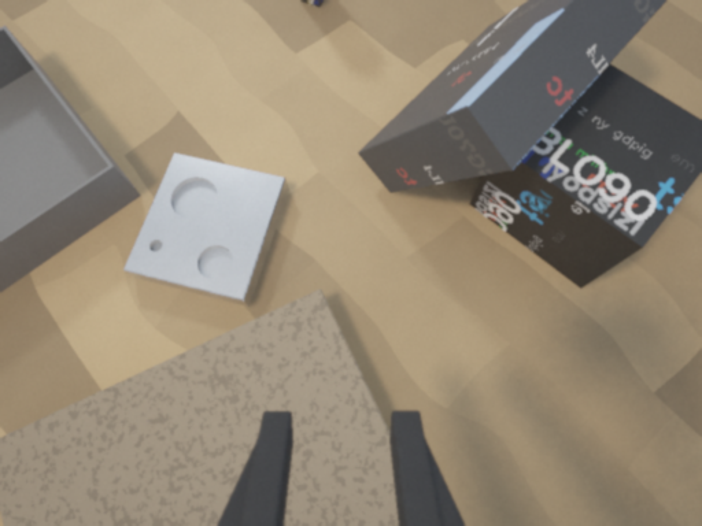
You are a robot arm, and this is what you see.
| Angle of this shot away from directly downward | 19 deg |
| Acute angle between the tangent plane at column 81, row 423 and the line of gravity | 90 deg |
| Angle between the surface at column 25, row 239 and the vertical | 0 deg |
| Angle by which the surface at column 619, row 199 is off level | 0 deg |
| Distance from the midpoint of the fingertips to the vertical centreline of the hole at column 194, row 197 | 5 in |
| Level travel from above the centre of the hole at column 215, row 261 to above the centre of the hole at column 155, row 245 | 1 in |
